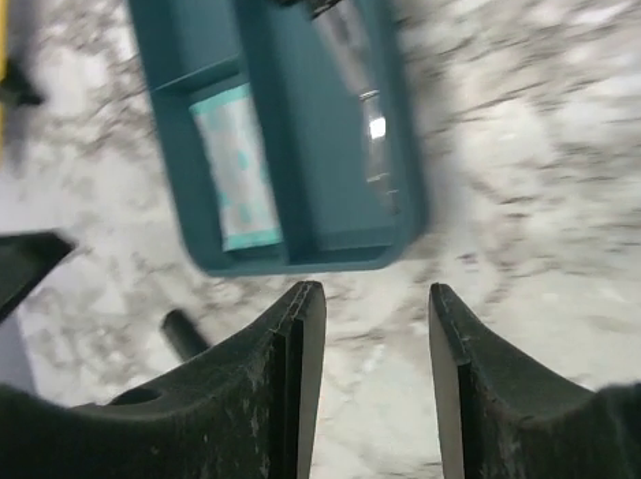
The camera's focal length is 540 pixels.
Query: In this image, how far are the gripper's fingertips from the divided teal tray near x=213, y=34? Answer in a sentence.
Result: The separation between the fingertips and the divided teal tray measures 21.5 cm.
